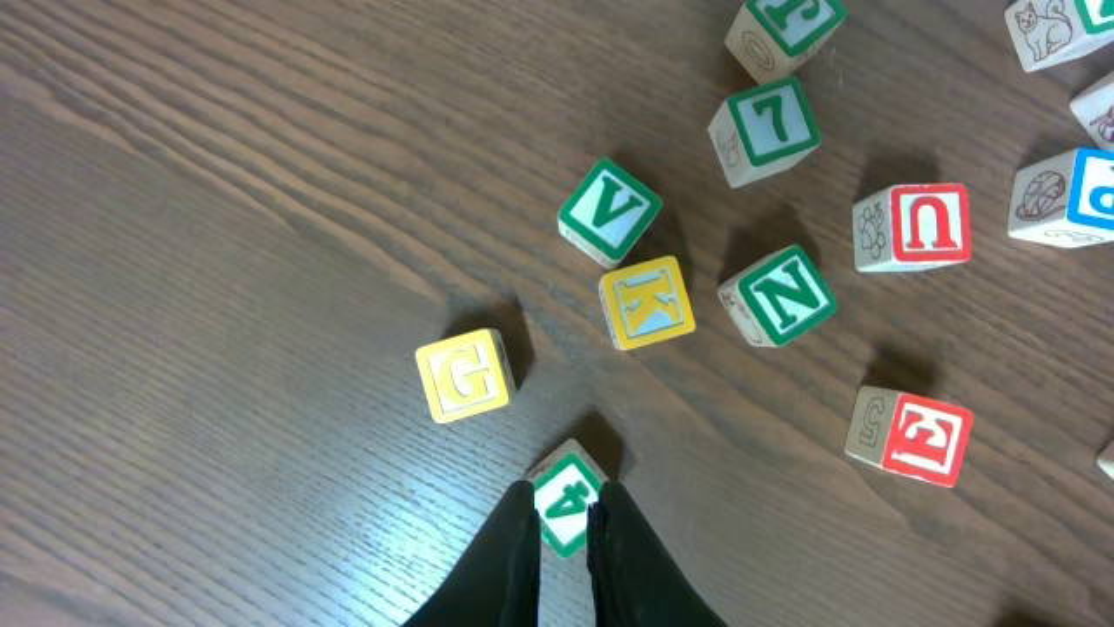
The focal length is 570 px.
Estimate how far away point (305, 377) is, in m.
0.246
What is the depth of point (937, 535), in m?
0.238
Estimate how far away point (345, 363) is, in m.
0.246
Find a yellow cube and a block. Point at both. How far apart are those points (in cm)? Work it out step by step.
Yellow cube: at (648, 310), depth ≈ 21.4 cm
Block: at (763, 131), depth ≈ 21.6 cm
Gap in the image plane ≈ 8.2 cm
Depth gap = 21.6 − 21.4 = 0.2 cm
Distance = √(gap in the image plane² + depth gap²) = √(8.2² + 0.2²) = 8.2 cm
